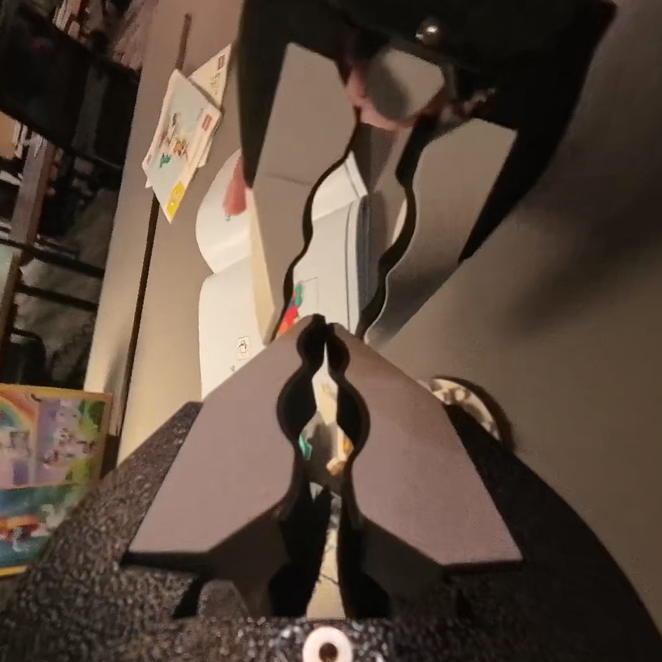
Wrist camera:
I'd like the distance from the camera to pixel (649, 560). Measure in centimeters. 12.6 centimeters
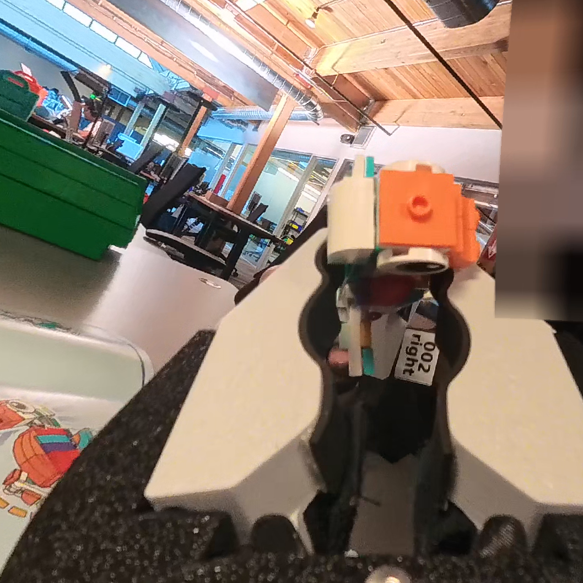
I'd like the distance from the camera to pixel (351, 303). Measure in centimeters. 13.1 centimeters
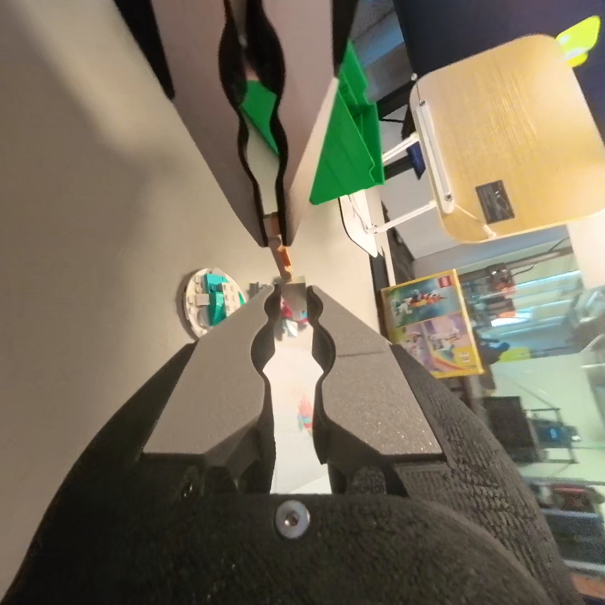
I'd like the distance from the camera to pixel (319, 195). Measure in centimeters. 42.7 centimeters
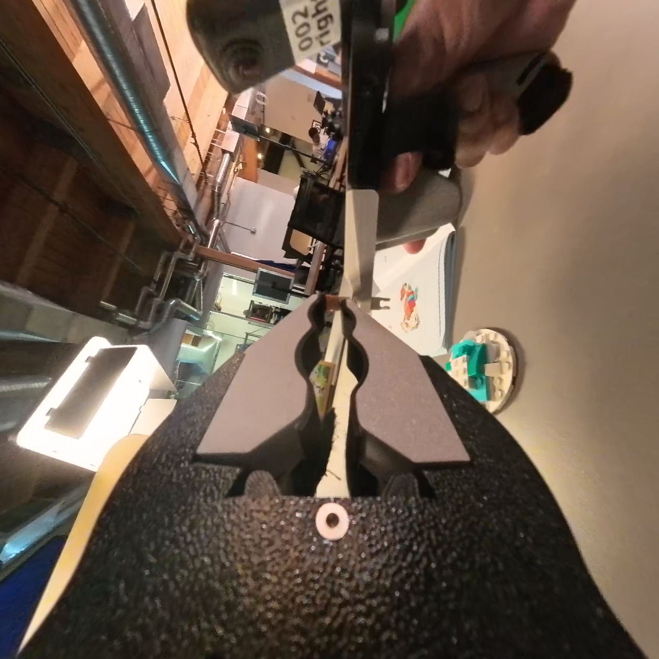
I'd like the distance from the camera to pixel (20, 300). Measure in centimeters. 216.1 centimeters
